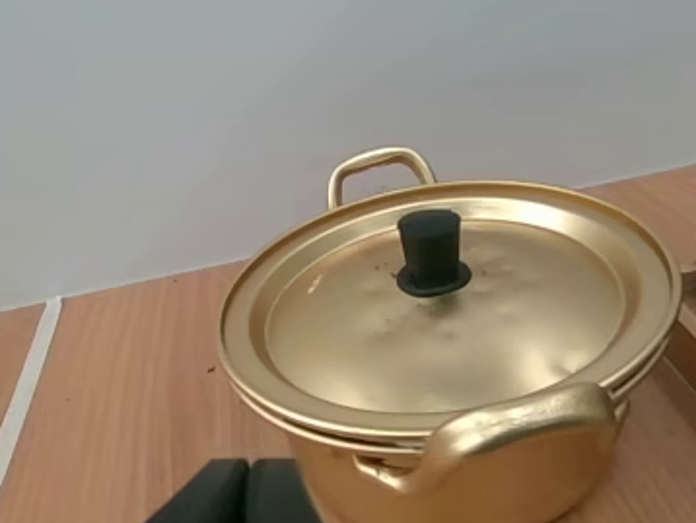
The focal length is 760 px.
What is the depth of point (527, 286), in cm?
27.2
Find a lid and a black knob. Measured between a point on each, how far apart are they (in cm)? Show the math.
Lid: pixel (518, 288), depth ≈ 27.2 cm
Black knob: pixel (432, 271), depth ≈ 27.4 cm
Offset across the image ≈ 3.1 cm
Depth offset = 27.4 - 27.2 = 0.2 cm
Straight-line distance = √(offset across the image² + depth offset²) = √(3.1² + 0.2²) = 3.1 cm
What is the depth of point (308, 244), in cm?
33.7
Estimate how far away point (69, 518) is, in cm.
32.4
